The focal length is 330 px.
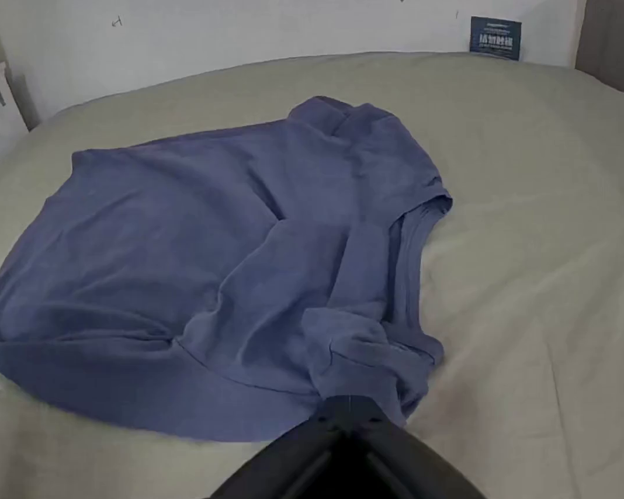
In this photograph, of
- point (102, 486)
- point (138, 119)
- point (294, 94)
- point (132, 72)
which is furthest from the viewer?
point (132, 72)

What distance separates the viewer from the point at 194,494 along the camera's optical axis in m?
0.178

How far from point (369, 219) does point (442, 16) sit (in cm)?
91.0

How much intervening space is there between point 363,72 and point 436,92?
20.9 centimetres

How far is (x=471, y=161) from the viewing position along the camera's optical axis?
387 millimetres

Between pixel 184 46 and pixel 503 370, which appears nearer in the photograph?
pixel 503 370

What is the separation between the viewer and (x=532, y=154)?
1.255ft

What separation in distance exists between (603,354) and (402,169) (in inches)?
10.80

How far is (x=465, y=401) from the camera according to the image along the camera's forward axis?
0.198 meters

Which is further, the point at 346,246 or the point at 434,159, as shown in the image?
the point at 434,159

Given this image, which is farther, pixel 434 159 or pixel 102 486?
pixel 434 159

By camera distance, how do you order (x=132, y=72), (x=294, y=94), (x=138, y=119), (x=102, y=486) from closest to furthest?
(x=102, y=486) < (x=294, y=94) < (x=138, y=119) < (x=132, y=72)

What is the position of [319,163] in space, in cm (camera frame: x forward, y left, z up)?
(38.8, -0.7, 10.2)

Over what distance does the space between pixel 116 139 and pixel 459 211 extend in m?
0.695

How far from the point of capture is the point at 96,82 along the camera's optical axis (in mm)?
1058

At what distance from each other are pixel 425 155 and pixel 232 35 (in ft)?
2.980

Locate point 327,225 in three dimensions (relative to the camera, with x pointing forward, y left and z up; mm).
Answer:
(309, -14, 23)

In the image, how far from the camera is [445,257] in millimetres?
288

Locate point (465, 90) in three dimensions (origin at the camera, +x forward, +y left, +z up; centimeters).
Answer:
(57.2, -30.1, 32.4)

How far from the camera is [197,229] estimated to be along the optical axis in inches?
13.17

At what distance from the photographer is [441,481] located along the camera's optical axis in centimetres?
5.7

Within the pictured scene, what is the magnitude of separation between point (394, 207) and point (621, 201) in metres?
0.305

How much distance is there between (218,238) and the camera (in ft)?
1.051
